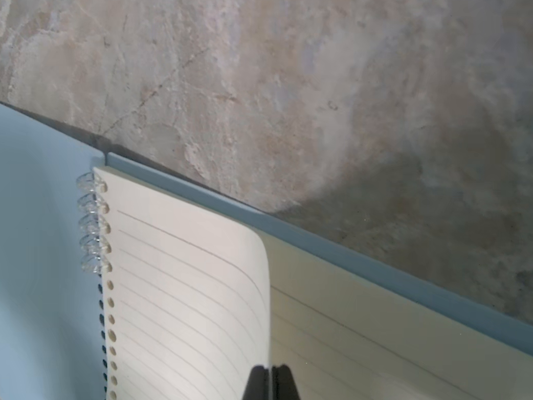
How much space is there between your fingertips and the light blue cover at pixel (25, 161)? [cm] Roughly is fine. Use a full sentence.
The light blue cover at pixel (25, 161) sits 18 centimetres from the gripper's fingertips.
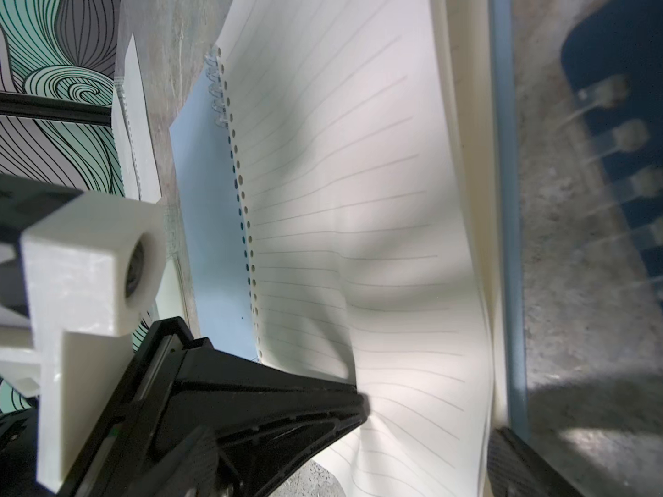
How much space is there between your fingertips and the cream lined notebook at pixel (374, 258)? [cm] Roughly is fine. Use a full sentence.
The cream lined notebook at pixel (374, 258) sits 7 centimetres from the gripper's fingertips.
